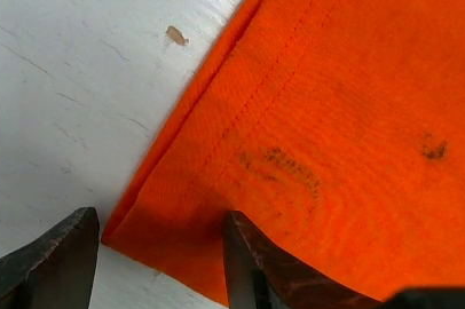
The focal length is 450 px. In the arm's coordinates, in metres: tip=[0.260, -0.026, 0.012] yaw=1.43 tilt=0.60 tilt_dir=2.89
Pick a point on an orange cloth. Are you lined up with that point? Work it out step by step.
Orange cloth: pixel (365, 110)
Going straight down, the gripper lands at: (159, 218)
Error right in the picture ≈ 0.065 m
Error up in the picture ≈ 0.035 m
Picture right, in the arm's axes = (cos(yaw), sin(yaw)) = (cos(1.43), sin(1.43)) = (0.140, 0.990)
Picture up, in the arm's axes = (-sin(yaw), cos(yaw)) = (-0.990, 0.140)
Move = error right × picture right + error up × picture up = 0.065 × (0.140, 0.990) + 0.035 × (-0.990, 0.140) = (-0.026, 0.069) m
Target = tip + move = (0.260, -0.026) + (-0.026, 0.069) = (0.234, 0.043) m
Distance to move = √((-0.026)² + 0.069²) = 0.074 m
Lined up (within 0.02 m)? 0.074 ≥ 0.02, so no
